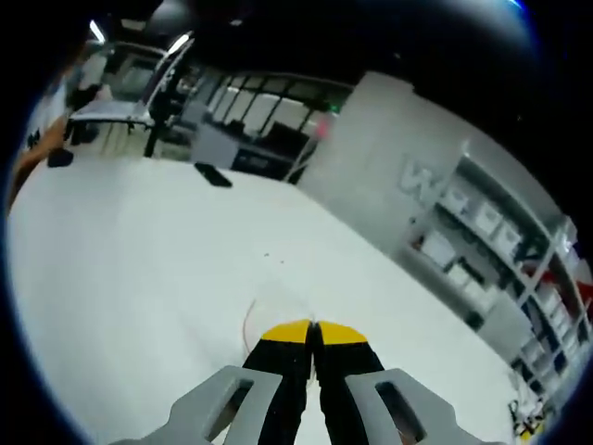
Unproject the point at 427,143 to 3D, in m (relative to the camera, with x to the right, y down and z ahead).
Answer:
(1.539, -1.127, 2.021)

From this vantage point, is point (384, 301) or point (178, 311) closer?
point (178, 311)

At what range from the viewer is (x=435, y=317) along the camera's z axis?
52.4 cm

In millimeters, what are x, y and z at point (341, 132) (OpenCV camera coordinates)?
(451, -1346, 2430)

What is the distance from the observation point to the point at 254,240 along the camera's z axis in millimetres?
408

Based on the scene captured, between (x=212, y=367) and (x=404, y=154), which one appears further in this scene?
(x=404, y=154)

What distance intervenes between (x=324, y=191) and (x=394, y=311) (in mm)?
2323

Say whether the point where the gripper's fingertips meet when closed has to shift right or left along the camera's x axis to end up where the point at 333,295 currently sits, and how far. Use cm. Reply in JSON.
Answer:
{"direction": "right", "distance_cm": 3.9}

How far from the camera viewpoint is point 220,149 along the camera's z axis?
1942mm

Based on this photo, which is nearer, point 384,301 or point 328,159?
point 384,301

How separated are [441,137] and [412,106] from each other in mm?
593

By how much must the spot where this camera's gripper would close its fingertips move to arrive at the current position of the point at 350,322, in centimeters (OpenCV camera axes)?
(6.7, 11.5, 20.4)

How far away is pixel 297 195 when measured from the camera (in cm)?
95.0

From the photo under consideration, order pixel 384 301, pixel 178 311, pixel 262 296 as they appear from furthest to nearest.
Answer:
pixel 384 301 > pixel 262 296 > pixel 178 311

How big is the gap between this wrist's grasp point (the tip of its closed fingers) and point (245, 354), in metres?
0.134

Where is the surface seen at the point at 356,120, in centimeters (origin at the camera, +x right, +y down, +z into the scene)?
(64.8, -148.6, 232.0)

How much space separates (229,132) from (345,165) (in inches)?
61.57

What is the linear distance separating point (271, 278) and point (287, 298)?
4.7cm

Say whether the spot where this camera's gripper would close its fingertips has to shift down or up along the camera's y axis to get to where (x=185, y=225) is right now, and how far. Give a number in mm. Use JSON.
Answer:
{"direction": "up", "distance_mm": 64}

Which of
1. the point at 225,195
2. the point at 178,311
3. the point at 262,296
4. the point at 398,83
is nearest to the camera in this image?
the point at 178,311

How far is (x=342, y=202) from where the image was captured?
8.515 ft

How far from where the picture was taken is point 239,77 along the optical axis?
3.706m

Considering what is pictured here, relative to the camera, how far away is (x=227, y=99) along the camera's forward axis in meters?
3.884

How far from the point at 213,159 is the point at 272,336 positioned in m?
2.380

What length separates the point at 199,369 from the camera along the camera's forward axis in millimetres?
138

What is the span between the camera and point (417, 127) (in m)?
2.048

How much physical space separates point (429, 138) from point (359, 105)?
1049 mm
